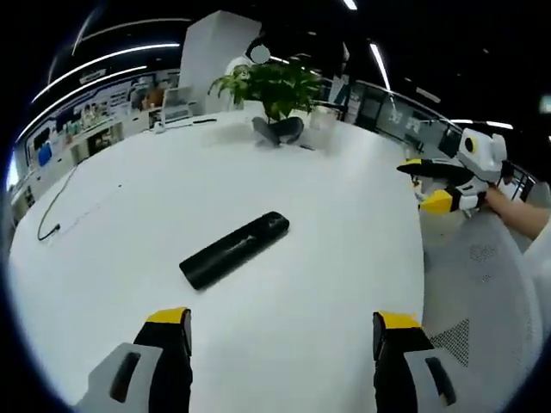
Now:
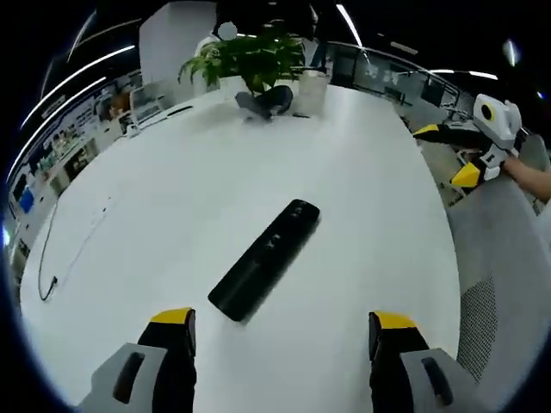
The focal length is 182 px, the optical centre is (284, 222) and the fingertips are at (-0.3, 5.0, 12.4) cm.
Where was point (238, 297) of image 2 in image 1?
[205, 274]
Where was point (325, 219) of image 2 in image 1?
[293, 232]
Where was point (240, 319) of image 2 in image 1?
[198, 288]
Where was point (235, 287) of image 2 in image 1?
[206, 265]
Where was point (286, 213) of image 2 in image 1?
[262, 221]
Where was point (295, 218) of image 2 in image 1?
[270, 227]
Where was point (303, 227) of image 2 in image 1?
[271, 233]
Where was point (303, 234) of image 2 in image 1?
[269, 239]
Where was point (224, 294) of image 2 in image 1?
[193, 267]
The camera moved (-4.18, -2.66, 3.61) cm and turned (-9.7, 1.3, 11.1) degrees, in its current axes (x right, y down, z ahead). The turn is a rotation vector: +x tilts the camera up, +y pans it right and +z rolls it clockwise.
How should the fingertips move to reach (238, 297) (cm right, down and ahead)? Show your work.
Match in image 1: (205, 274)
Lens distortion: small
Corrected for the turn = (205, 274) rotated by (9.7, -1.3, -11.1) degrees = (212, 256)
Parallax in y = 256 − 297 = -41 px
Pixels from centre = 256 − 222 = 34 px
Depth = (focal length × move down − pixels from centre × move ahead) / parallax = (182 × (-2.66) − 34 × 3.61) / (-41) = (-484.12 − 122.74) / (-41) = -606.86 / (-41) = 14.8 cm
Right of the camera ≈ -4.1 cm
Down from the camera ≈ 6.7 cm
From the fingertips = (right, down, depth) − fingertips = (-4.1, 6.7, 14.8) − (-0.3, 5.0, 12.4) = (-3.8, 1.7, 2.4) cm
Between the fingers? no
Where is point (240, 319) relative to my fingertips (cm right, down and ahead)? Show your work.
Match in image 1: (198, 288)
Lens distortion: large, but it has little effect on this depth
Corrected for the turn = (198, 288) rotated by (9.7, -1.3, -11.1) degrees = (208, 270)
Parallax in y = 270 − 319 = -49 px
Pixels from centre = 270 − 222 = 48 px
Depth = (focal length × move down − pixels from centre × move ahead) / parallax = (182 × (-2.66) − 48 × 3.61) / (-49) = (-484.12 − 173.28) / (-49) = -657.4 / (-49) = 13.4 cm
Right of the camera ≈ -3.7 cm
Down from the camera ≈ 8.2 cm
From the fingertips = (right, down, depth) − fingertips = (-3.7, 8.2, 13.4) − (-0.3, 5.0, 12.4) = (-3.4, 3.2, 1.0) cm
Between the fingers? no
